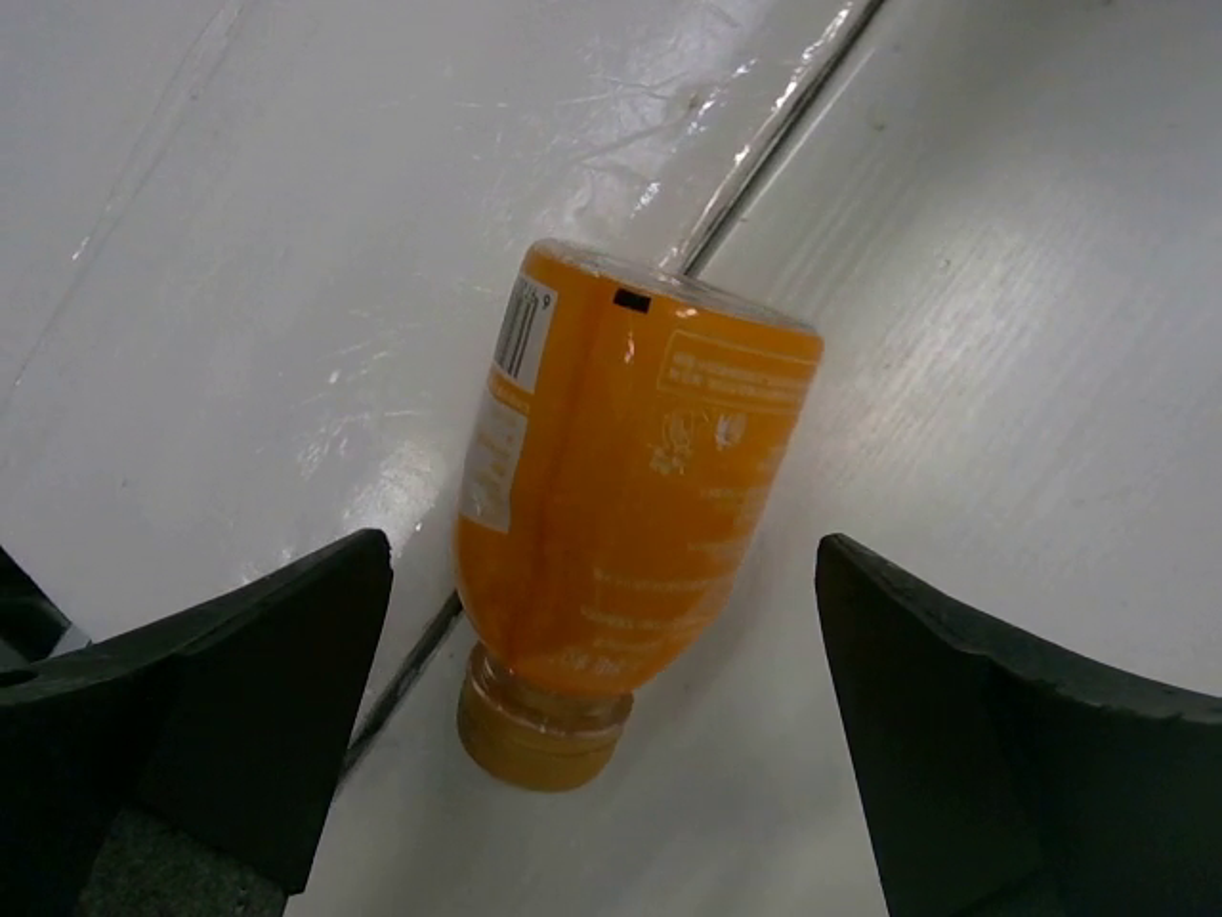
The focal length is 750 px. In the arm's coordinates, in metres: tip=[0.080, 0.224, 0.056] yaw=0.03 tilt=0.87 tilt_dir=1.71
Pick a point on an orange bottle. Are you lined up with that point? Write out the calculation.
Orange bottle: pixel (629, 478)
Where the gripper would land, going straight down: (598, 549)
Gap right in the image ≈ 0.008 m
Gap up in the image ≈ 0.015 m
Image right, in the arm's axes = (cos(yaw), sin(yaw)) = (cos(0.03), sin(0.03)) = (1.000, 0.030)
Image up, in the arm's axes = (-sin(yaw), cos(yaw)) = (-0.030, 1.000)
Move = gap right × image right + gap up × image up = 0.008 × (1.000, 0.030) + 0.015 × (-0.030, 1.000) = (0.008, 0.015) m
Target = tip + move = (0.080, 0.224) + (0.008, 0.015) = (0.088, 0.239) m
Distance to move = √(0.008² + 0.015²) = 0.017 m
Lined up (within 0.02 m)? 0.017 < 0.02, so yes
